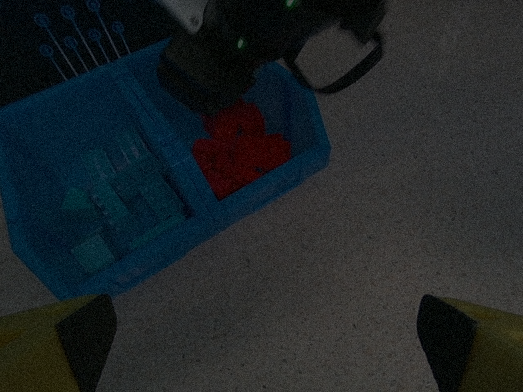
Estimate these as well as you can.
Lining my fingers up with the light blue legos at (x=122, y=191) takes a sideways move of 17 centimetres left.
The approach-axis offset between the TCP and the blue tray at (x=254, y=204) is 24 centimetres.
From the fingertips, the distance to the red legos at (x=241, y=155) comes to 29 centimetres.
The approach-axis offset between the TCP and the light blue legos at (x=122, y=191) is 27 centimetres.
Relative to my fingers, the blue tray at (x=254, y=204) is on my left.
